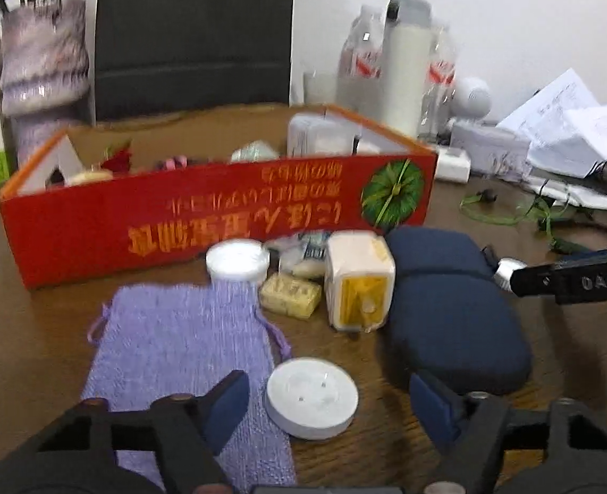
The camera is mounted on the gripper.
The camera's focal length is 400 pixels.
1. Give me the range from the camera to the black bag seen at column 195, row 18. (Unit: millimeters) A rough figure will do. Digits only.
425
2. Checking: how far is the purple pouch seen at column 174, row 338 from my camera right now, in millimeters? A rough figure will do. Digits only.
196
3. Does the white jar lid seen at column 236, row 258 fall at a range of less than 200mm from the camera?
nope
4. Say the depth of the red box seen at column 217, row 237. (Unit: millimeters) A rough figure will do. Digits only.
269
5. Please report the distance between the lens and the flat white disc seen at column 311, row 405. (Unit: millimeters) A rough figure will do. Digits only.
157
6. Give an estimate of the distance between the yellow-and-white cube seen at column 360, row 286 and the surface at column 428, row 317. (Unit: millimeters) A rough figure will do. Digits only.
39
7. what depth is the surface at column 448, row 308 at
(Unit: millimeters) A rough figure will do. Digits only.
191
